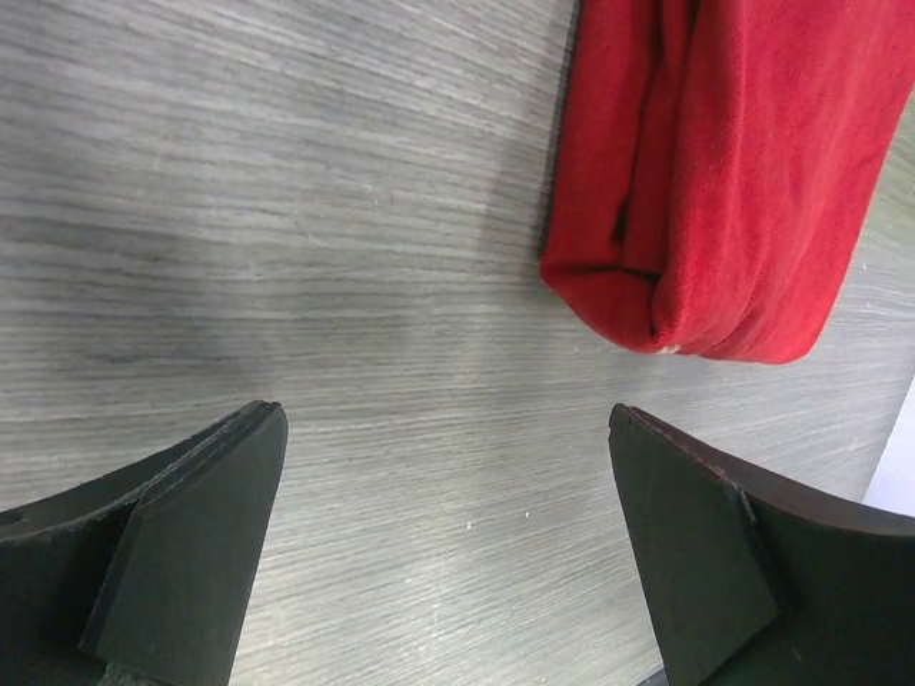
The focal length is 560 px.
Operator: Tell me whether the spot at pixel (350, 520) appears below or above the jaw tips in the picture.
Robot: Below.
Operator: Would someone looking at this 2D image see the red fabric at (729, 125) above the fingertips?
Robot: Yes.
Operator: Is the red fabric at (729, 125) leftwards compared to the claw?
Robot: No.
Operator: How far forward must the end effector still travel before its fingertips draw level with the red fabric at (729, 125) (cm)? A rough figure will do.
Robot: 7
